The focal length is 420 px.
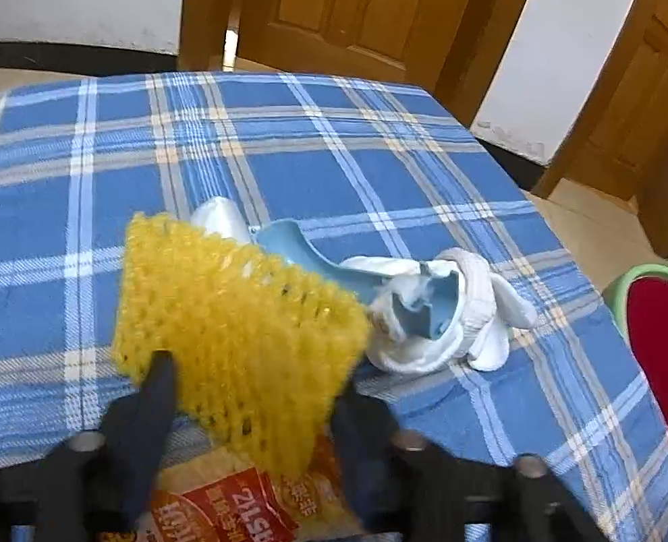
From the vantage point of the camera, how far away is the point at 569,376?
0.190 m

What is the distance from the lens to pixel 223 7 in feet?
3.699

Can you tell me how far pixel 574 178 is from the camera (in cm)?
165.7

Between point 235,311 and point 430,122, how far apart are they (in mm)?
274

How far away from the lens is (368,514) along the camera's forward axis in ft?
0.232

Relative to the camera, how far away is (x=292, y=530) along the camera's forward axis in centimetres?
9.8

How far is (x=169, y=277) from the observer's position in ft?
0.350

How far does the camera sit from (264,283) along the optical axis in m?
0.102

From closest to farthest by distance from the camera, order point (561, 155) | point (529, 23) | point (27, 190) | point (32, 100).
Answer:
point (27, 190), point (32, 100), point (529, 23), point (561, 155)

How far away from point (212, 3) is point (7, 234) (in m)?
1.213

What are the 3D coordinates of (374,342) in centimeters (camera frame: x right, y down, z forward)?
(1.3, 2.2, 12.5)

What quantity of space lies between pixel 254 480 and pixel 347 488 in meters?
0.034

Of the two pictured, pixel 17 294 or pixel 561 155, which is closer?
pixel 17 294

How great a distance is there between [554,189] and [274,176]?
5.416ft

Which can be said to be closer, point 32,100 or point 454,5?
point 32,100

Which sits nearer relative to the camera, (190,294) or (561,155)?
(190,294)

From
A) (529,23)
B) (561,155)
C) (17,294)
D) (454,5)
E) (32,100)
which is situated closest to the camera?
(17,294)

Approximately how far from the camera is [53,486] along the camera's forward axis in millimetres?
54

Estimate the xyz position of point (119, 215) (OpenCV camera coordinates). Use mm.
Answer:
(-97, -25, 169)

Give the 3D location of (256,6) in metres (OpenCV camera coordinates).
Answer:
(-0.246, -0.986, 1.300)

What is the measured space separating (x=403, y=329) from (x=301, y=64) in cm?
154.4

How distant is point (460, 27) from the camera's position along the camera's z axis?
46.54 inches

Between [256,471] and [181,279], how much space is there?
5.8 centimetres
